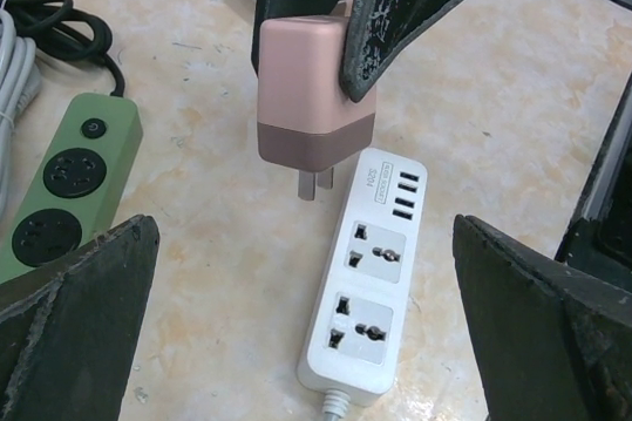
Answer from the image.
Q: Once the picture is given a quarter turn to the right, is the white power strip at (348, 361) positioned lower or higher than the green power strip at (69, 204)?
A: lower
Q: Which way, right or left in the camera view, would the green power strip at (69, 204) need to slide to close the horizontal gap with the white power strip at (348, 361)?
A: right
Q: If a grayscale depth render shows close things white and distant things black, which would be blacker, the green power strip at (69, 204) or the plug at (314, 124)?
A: the green power strip
